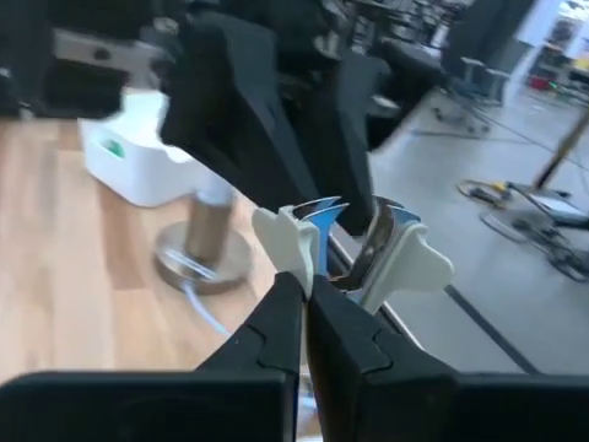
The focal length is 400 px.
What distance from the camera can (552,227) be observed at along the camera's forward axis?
2.921 meters

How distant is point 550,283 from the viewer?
7.841 feet

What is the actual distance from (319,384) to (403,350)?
0.025 meters

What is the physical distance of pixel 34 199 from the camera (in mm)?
408

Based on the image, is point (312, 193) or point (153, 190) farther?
point (153, 190)

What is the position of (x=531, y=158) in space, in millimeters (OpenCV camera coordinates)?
(2403, -630, 4235)

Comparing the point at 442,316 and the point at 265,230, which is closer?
the point at 265,230

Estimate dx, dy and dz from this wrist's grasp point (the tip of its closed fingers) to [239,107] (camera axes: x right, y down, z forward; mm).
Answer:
(-22, -60, 33)

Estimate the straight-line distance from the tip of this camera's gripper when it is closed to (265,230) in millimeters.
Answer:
29

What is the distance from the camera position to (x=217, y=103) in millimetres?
151

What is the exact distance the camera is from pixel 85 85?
0.145 m

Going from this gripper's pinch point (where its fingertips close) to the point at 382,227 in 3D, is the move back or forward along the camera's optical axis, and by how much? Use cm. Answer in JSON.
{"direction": "forward", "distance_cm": 3.0}

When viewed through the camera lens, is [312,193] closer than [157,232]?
Yes

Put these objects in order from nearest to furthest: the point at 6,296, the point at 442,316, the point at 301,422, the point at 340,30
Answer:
the point at 340,30 < the point at 301,422 < the point at 6,296 < the point at 442,316

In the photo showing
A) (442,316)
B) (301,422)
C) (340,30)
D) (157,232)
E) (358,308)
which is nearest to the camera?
(358,308)

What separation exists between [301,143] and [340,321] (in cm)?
11.9

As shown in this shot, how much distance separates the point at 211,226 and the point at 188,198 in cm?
14.4

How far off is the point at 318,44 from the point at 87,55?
0.317ft

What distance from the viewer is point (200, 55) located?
137 millimetres

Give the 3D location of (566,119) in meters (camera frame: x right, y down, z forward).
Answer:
(3.411, -1.276, 5.280)

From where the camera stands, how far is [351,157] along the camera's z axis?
0.156 meters

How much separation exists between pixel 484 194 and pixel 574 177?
0.884 metres

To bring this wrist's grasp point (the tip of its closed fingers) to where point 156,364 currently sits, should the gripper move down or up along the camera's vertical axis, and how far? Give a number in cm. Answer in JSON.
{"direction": "down", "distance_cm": 8.9}

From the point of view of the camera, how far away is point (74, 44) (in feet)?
0.429

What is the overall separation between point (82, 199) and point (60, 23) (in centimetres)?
34.5

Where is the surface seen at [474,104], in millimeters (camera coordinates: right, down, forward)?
(2216, -1438, 5121)

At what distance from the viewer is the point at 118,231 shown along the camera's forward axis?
0.405 metres
